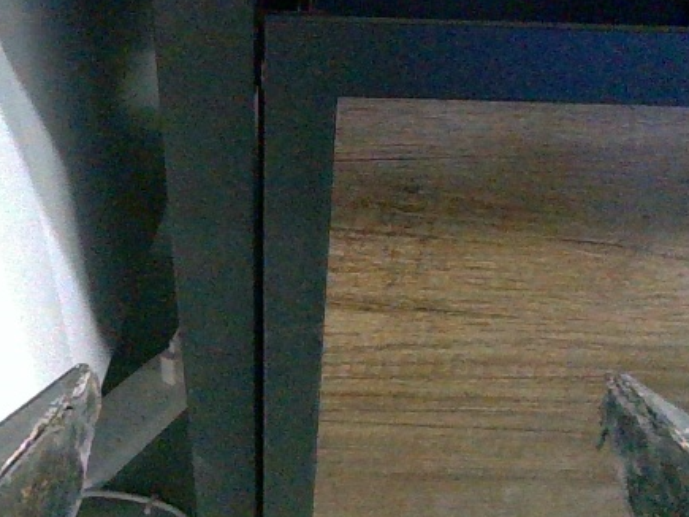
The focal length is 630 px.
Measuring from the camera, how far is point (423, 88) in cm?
20.9

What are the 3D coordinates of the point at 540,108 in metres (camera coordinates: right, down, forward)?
(0.068, -0.052, 0.227)

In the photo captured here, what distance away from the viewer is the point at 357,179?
23.9 centimetres

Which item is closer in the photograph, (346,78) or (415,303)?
(346,78)

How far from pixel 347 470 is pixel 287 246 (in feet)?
0.497

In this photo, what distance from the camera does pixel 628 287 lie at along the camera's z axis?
275 mm

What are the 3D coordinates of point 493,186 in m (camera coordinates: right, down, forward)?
(0.056, -0.027, 0.245)

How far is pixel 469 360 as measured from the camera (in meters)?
0.295

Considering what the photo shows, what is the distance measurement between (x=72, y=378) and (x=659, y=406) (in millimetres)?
83

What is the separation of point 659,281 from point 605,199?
0.051 meters

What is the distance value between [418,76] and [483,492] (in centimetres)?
24.1

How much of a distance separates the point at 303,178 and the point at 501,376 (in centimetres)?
14.2

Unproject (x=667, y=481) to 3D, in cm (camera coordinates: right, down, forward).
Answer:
(4.3, 3.0, 8.8)

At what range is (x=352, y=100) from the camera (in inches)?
8.59

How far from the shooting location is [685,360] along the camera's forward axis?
0.299 metres

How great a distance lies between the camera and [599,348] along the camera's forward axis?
292 millimetres

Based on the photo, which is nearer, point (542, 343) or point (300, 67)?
point (300, 67)

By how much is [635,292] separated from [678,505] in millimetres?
208

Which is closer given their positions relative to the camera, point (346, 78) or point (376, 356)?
point (346, 78)

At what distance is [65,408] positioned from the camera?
0.083m

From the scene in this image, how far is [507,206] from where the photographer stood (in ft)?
0.823
